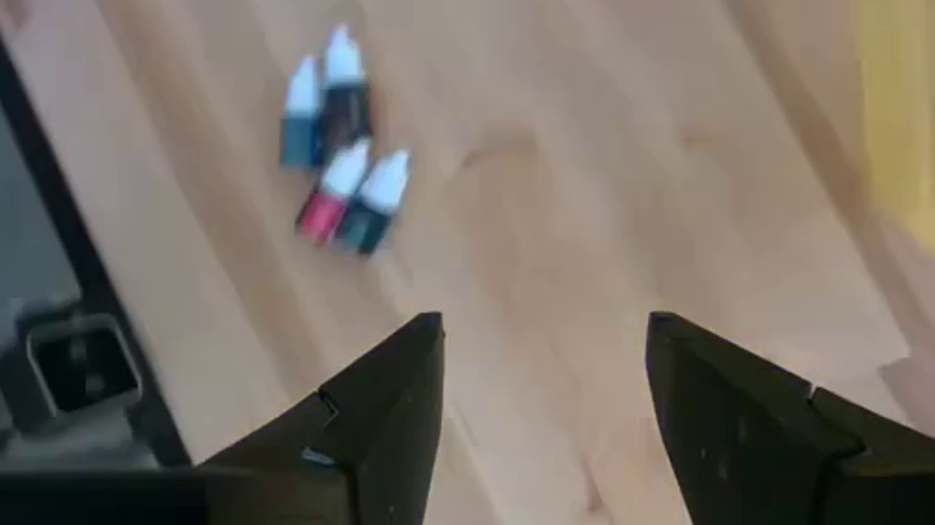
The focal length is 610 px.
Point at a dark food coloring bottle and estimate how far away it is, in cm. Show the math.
Pixel: (347, 90)
Edge pixels: (339, 29), (349, 144)
Size in the image = √((349 − 339)² + (144 − 29)²) = 115 px
Real size ≈ 5.0 cm
Distance from the camera = focal length × real size ÷ size in the image = 610 × 5.0 ÷ 115 = 26.5 cm
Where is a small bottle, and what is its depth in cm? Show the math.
Pixel: (377, 201)
Edge pixels: (351, 248), (405, 151)
Size in the image = √((405 − 351)² + (248 − 151)²) = 111 px
Real size ≈ 4.8 cm
Distance from the camera = focal length × real size ÷ size in the image = 610 × 4.8 ÷ 111 = 26.4 cm
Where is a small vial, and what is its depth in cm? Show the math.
Pixel: (302, 136)
Edge pixels: (303, 62), (303, 166)
Size in the image = 166 − 62 = 104 px
Real size ≈ 4.6 cm
Distance from the camera = focal length × real size ÷ size in the image = 610 × 4.6 ÷ 104 = 27.0 cm
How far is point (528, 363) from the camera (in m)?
0.258
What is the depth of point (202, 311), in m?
0.299
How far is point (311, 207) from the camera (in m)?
0.260
